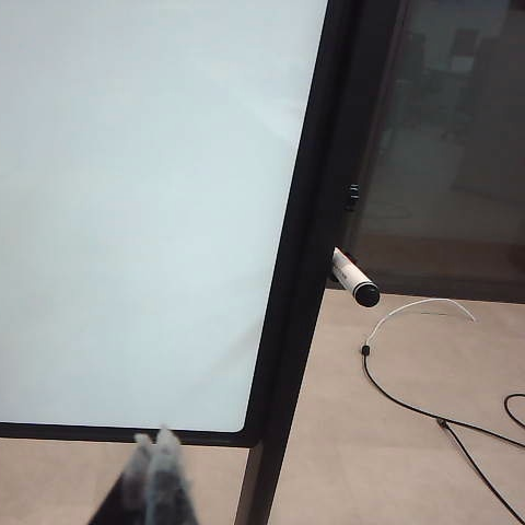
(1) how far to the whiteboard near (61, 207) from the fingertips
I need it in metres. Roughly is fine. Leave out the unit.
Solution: 0.27
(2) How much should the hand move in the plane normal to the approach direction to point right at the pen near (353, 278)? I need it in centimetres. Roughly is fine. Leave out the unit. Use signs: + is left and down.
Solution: (-11, 10)
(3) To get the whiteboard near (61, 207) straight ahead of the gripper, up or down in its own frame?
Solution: down
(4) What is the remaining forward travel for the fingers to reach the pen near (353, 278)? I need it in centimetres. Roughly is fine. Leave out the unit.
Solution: 21
